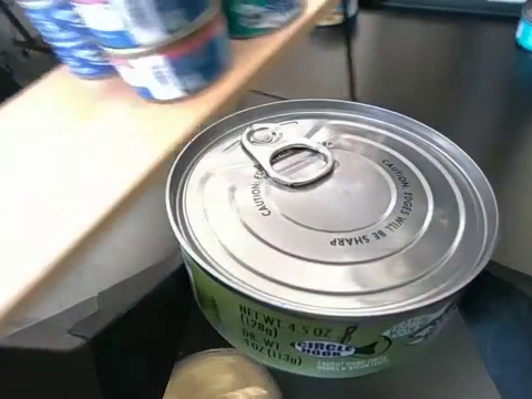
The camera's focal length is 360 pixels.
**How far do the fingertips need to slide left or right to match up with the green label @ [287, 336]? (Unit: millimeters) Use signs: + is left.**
11

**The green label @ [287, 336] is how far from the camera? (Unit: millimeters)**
76

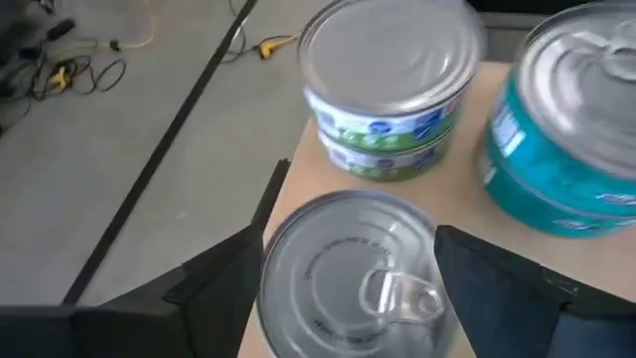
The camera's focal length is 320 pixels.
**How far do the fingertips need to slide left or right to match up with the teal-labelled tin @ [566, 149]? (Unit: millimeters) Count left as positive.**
-77

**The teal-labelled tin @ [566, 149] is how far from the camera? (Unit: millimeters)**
112

